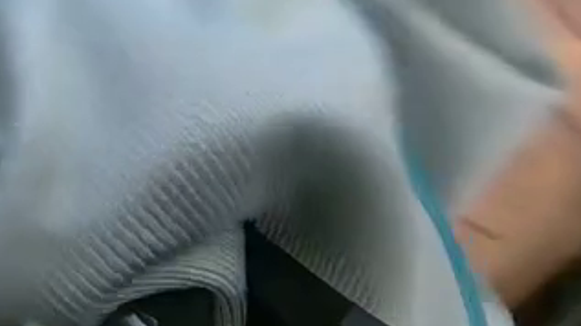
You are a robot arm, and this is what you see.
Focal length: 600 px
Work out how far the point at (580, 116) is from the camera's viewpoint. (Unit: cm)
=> 22.8 centimetres
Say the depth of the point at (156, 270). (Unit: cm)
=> 8.5 centimetres
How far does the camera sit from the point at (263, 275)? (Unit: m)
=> 0.087 metres
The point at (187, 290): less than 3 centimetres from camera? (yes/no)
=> No
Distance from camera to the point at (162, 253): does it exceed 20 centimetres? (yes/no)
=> No
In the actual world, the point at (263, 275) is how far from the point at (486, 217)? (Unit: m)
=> 0.158 metres
